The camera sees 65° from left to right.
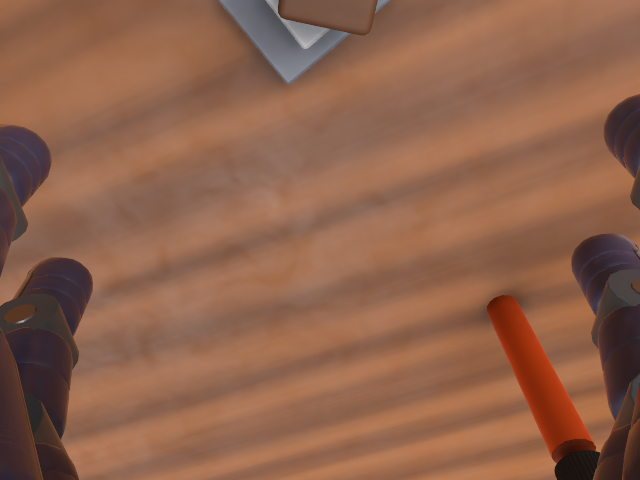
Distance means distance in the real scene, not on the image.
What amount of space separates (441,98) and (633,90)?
0.10m

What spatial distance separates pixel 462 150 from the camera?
265mm

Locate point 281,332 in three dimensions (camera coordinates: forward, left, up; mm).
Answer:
(331, 25, -61)

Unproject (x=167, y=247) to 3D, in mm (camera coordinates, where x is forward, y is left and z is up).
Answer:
(296, 90, -4)

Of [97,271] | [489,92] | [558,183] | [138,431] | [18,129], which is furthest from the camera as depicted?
[138,431]

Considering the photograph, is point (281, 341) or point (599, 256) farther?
point (281, 341)

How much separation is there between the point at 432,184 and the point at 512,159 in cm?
4.4

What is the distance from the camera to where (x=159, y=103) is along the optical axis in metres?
0.25

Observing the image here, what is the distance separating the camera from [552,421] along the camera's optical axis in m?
0.24

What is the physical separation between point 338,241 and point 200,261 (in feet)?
0.28

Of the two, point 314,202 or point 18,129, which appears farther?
point 314,202

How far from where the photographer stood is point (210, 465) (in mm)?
404

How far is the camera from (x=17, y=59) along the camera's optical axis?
240 millimetres

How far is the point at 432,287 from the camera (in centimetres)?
31.2

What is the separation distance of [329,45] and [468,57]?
68mm

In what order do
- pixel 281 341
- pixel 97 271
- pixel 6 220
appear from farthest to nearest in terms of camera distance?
1. pixel 281 341
2. pixel 97 271
3. pixel 6 220

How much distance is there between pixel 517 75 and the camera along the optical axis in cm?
24.5

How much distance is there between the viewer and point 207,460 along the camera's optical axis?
0.40 metres

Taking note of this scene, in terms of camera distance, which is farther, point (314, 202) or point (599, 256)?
point (314, 202)

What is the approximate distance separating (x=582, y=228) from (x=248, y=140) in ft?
0.65

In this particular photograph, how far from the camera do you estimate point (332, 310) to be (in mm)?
321

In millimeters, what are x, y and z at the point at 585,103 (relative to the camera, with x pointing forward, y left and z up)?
(252, -134, 69)

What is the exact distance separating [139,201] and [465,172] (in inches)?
7.10
